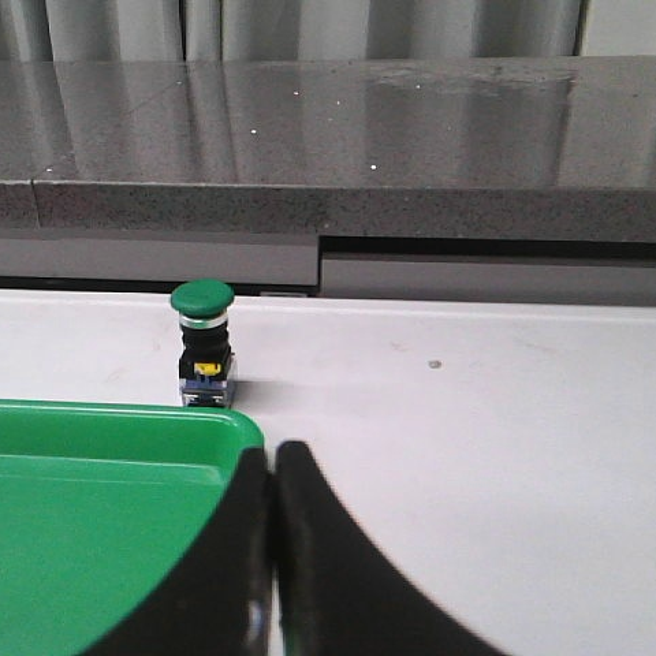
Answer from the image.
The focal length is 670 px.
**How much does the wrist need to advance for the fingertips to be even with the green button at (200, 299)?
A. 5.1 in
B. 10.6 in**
B.

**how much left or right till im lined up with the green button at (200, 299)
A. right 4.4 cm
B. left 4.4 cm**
B.

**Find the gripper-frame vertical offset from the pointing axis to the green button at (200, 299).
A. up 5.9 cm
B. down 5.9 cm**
B.

